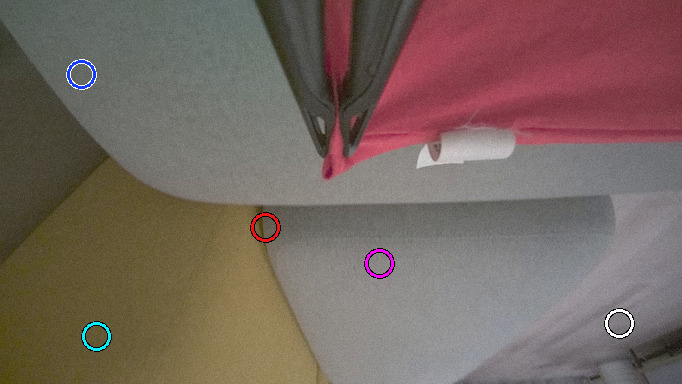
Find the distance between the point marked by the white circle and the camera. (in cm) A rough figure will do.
From the lens, the point marked by the white circle is about 150 cm away.

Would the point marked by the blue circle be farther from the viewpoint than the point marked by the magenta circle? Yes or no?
no

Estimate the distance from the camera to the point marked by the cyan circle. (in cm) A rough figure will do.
The distance from the camera to the point marked by the cyan circle is 24 cm.

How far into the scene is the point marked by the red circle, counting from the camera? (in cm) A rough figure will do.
The range from the camera to the point marked by the red circle is 42 cm.

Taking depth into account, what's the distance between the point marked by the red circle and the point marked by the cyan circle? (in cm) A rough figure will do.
Taking depth into account, the point marked by the red circle and the point marked by the cyan circle are 23 cm apart.

